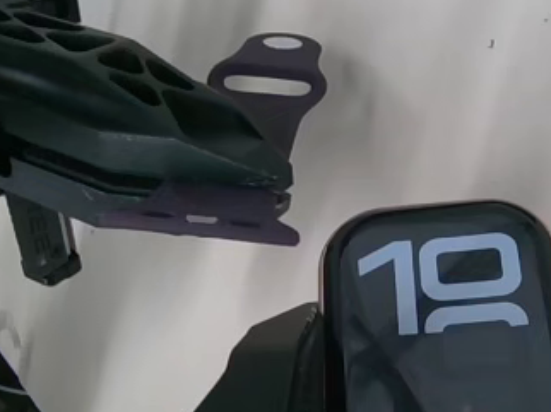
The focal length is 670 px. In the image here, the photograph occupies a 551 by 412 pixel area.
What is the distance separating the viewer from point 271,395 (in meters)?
0.071

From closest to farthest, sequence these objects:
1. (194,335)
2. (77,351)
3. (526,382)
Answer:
(526,382), (194,335), (77,351)

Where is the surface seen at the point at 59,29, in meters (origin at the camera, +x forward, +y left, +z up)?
(0.150, 0.044, 0.037)

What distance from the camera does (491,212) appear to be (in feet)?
0.308

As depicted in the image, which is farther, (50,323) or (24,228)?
(50,323)

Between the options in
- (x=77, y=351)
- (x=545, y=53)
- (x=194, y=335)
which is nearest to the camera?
(x=545, y=53)

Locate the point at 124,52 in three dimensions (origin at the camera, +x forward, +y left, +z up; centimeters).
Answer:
(13.6, 2.8, 2.9)

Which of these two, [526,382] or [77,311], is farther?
[77,311]

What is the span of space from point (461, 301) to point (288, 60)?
12.5cm

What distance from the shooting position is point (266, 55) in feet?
0.668

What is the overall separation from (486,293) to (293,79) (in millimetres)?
122

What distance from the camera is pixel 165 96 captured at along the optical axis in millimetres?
125

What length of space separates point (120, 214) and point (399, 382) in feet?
0.204

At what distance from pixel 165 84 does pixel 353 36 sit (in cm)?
8.1

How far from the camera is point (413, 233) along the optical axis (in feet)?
0.313

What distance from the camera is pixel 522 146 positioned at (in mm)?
145

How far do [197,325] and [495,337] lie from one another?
16.0 centimetres

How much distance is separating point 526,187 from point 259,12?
0.392ft

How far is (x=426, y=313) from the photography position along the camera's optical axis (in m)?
0.090

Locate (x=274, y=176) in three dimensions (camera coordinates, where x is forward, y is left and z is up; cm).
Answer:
(11.8, 0.0, 0.5)

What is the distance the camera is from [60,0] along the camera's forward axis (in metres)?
0.184

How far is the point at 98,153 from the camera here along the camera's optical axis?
0.122 meters

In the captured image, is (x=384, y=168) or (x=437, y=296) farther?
(x=384, y=168)
